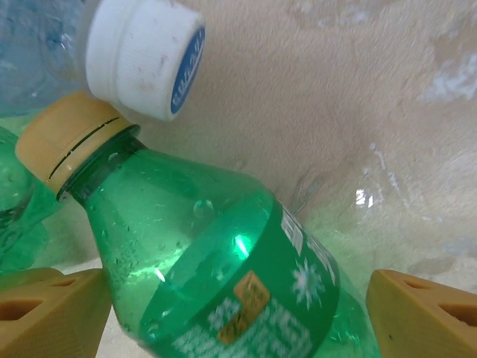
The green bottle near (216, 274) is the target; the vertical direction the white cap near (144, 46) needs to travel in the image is down.
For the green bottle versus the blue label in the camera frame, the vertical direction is down.
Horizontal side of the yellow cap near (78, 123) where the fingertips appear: right
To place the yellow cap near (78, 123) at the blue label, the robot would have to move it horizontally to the right in the image.
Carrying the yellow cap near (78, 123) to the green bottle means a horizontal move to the right in the frame.
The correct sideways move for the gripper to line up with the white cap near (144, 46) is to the left.
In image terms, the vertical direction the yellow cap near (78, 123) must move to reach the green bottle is down.
